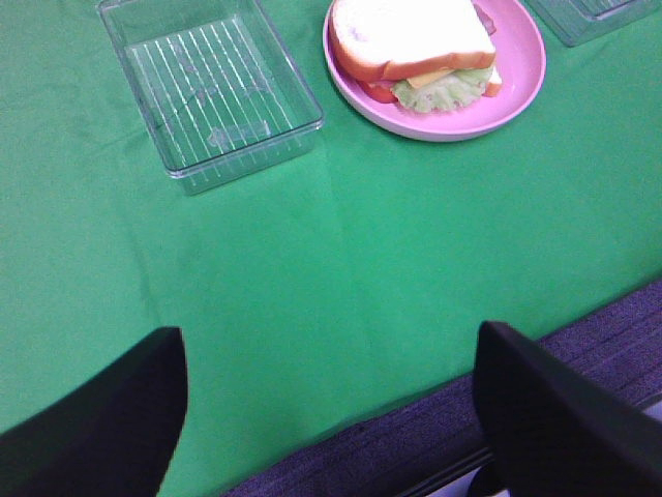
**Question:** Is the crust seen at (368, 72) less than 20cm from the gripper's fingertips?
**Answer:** Nope.

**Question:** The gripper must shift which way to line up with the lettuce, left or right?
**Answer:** right

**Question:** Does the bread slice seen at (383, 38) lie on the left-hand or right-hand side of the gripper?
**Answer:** right

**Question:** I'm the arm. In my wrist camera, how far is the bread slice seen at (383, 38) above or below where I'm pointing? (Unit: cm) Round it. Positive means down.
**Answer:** -7

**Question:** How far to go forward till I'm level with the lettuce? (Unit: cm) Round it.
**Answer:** 38

